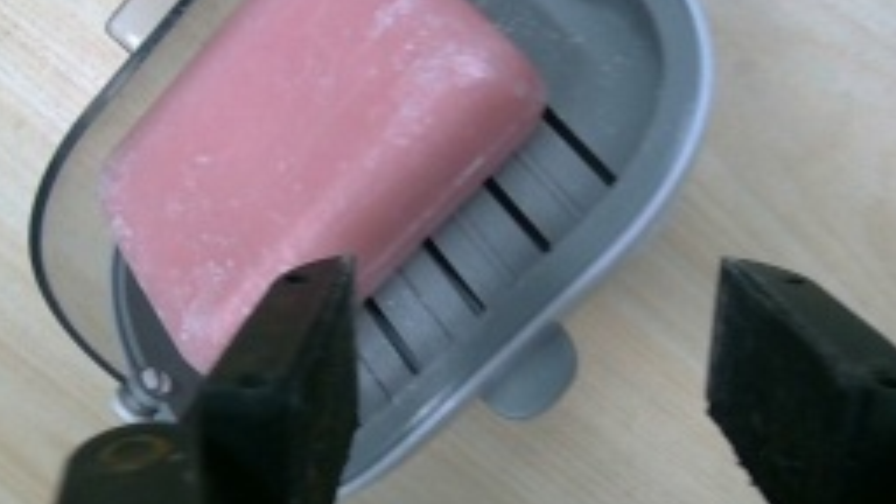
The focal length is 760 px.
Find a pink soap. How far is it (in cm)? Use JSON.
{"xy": [344, 110], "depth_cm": 14.9}
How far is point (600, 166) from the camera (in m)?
0.17
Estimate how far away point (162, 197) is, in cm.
16.1
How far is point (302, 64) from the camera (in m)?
0.15
